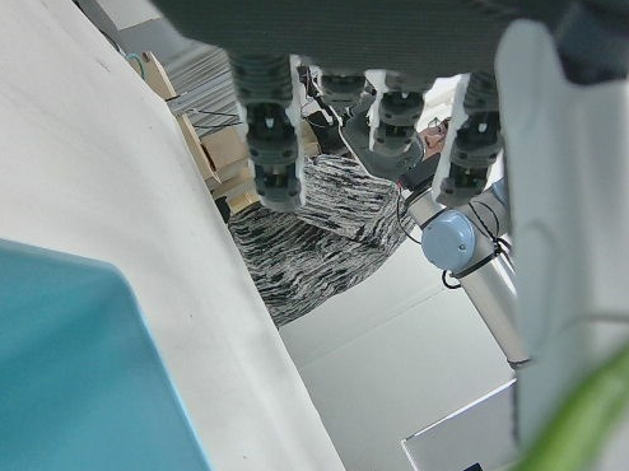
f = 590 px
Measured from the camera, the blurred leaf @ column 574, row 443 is 7.3 cm away.
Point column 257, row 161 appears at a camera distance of 20.6 cm.
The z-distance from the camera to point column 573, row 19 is 7.1 cm.
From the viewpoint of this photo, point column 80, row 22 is 101.9 cm away.
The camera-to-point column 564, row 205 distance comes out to 7.6 cm.
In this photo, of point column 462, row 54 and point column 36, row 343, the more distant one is point column 36, row 343.
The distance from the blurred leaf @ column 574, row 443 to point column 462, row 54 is 6.2 cm.
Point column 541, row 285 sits 8.0 cm from the camera.
